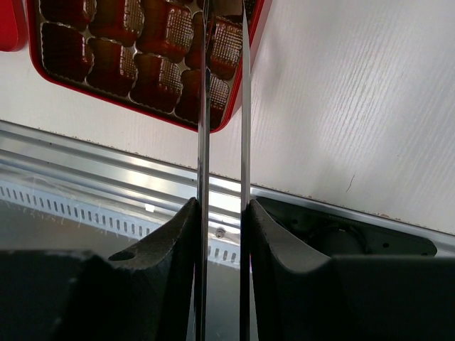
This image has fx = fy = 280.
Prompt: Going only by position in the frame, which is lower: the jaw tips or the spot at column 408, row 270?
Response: The spot at column 408, row 270 is lower in the frame.

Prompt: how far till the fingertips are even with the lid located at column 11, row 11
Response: 22.2 cm in the pointing direction.

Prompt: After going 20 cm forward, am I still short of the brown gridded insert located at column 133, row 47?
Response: No

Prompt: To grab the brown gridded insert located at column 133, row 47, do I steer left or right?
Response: Looks like left.

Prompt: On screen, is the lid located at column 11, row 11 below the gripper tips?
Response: No.

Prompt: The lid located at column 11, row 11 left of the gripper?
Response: Yes

